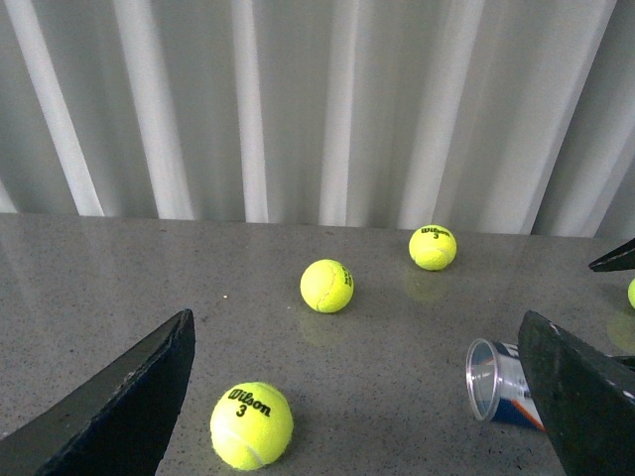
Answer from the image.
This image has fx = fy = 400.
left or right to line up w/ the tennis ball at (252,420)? left
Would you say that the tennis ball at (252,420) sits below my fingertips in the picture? yes
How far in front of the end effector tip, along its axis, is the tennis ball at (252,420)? approx. 120 mm
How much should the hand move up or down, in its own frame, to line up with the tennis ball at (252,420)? down by 204 mm
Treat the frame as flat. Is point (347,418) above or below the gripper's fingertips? below
